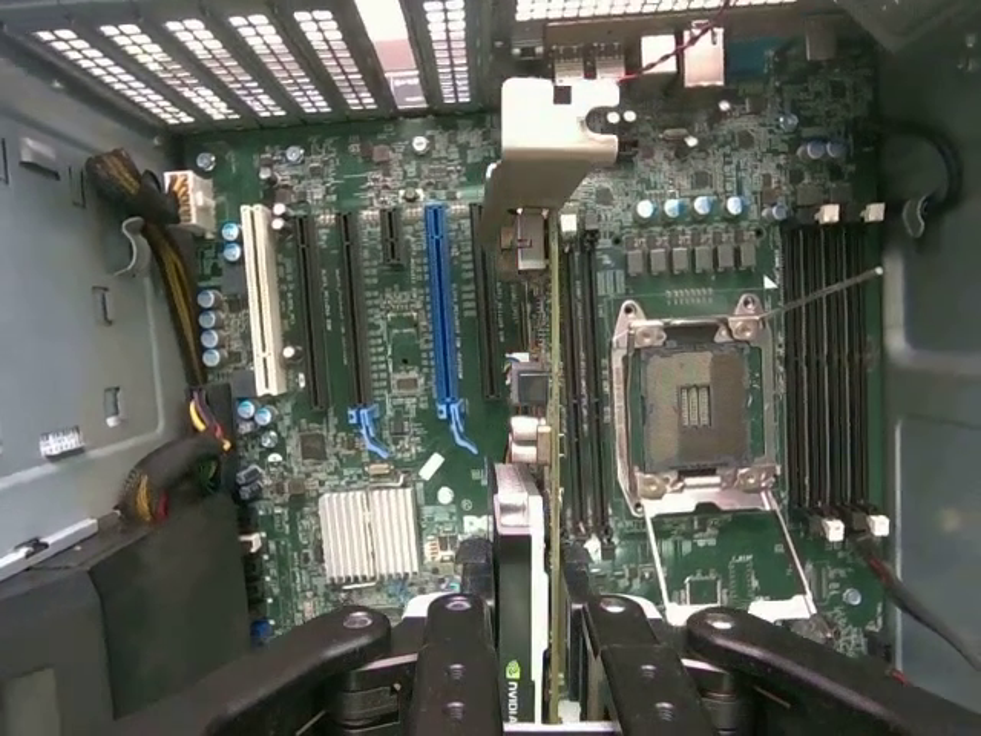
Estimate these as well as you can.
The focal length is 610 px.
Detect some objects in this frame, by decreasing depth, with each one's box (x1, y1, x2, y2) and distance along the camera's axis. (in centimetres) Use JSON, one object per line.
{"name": "metal cpu socket", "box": [639, 345, 751, 472], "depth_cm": 28.5}
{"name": "silver heatsink", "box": [319, 488, 420, 583], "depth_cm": 28.4}
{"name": "green motherboard", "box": [187, 44, 883, 653], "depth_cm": 28.4}
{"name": "black cable bundle", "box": [854, 535, 981, 672], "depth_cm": 25.3}
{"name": "black cable bundle", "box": [880, 120, 964, 215], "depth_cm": 24.5}
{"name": "black cable bundle", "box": [118, 432, 222, 523], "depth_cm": 22.1}
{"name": "black cable bundle", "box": [86, 149, 205, 386], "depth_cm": 21.2}

